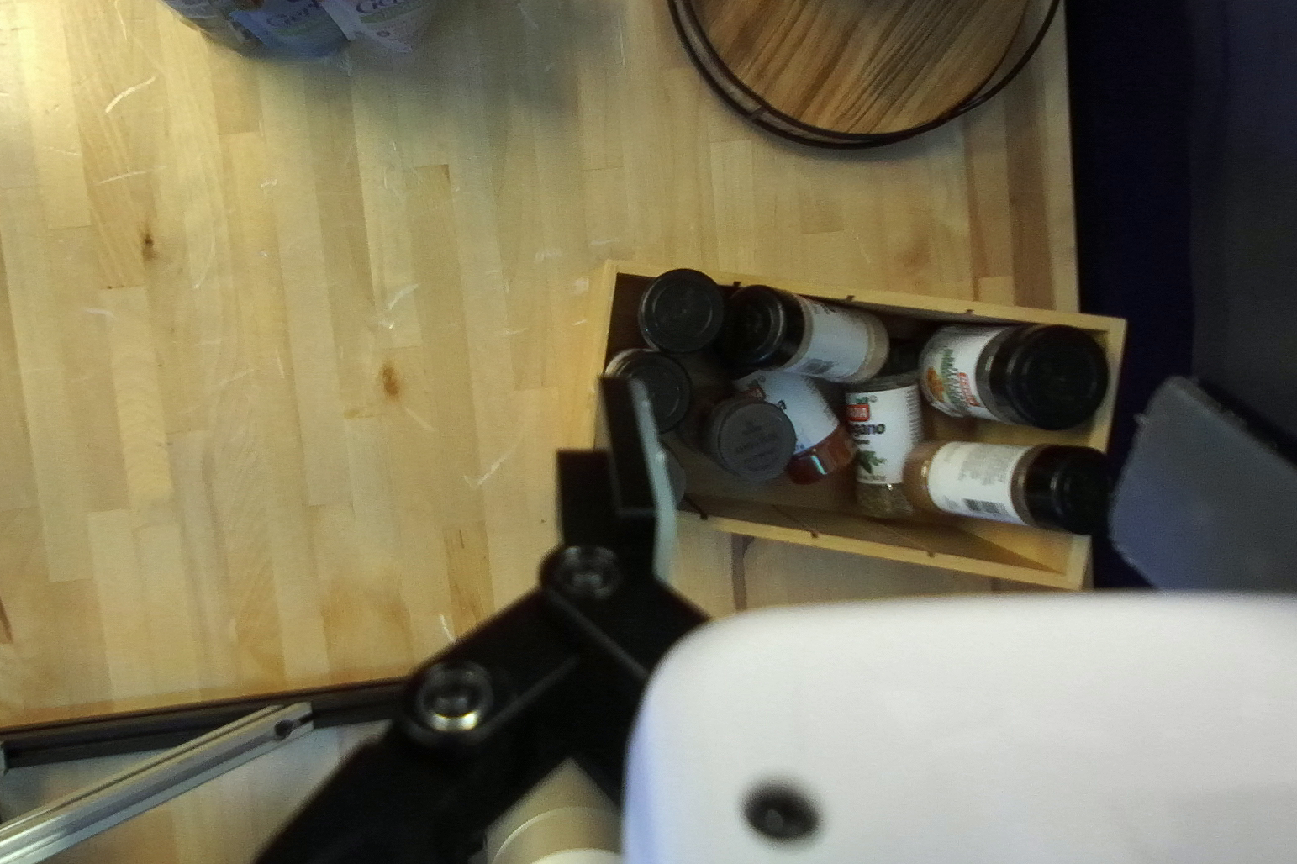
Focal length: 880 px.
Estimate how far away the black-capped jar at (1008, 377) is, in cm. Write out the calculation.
Actual span ≈ 10.0 cm
Edges: (921, 377), (1109, 377)
Apparent span = 1109 − 921 = 188 px
Depth = focal length × actual span ÷ apparent span = 880 × 10.0 ÷ 188 = 46.8 cm
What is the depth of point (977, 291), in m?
0.588
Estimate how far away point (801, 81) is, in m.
0.549
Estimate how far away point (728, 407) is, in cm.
46.4
